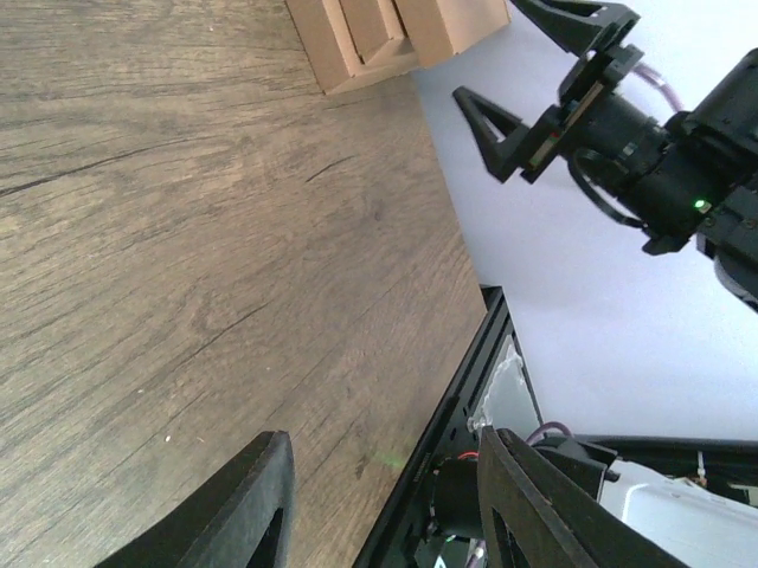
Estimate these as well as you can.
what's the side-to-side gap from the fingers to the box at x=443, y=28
Right by 43 mm.
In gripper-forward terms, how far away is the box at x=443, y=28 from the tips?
About 312 mm.
